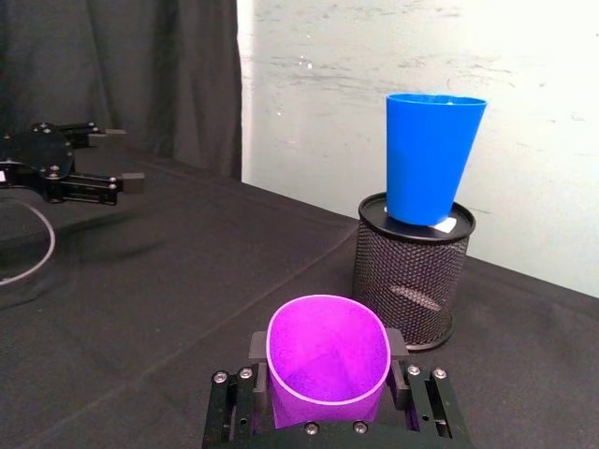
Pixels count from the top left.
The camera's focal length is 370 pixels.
Q: I want the one farther from the camera, the spot at (x=360, y=293) or the spot at (x=401, y=385).
A: The spot at (x=360, y=293).
Q: Estimate depth: the spot at (x=23, y=40).
A: Roughly 62.5 centimetres.
Q: Tell me the depth offset from the spot at (x=431, y=178) to the spot at (x=525, y=277).
A: 15.0 centimetres farther.
Q: How far back from the lens is the spot at (x=196, y=410)?
A: 22.4 centimetres from the camera.
Q: If I'm looking through this camera, how far away is the spot at (x=388, y=46)?
A: About 69.7 centimetres from the camera.
